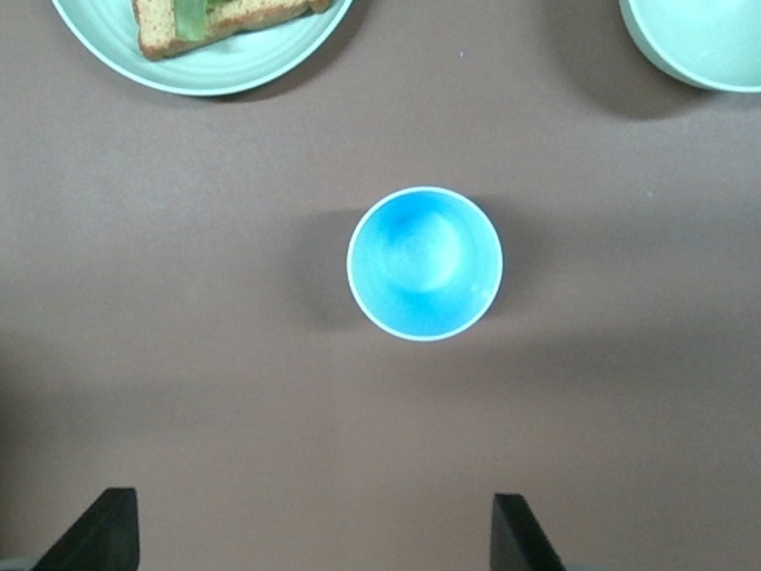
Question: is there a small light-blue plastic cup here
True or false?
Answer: true

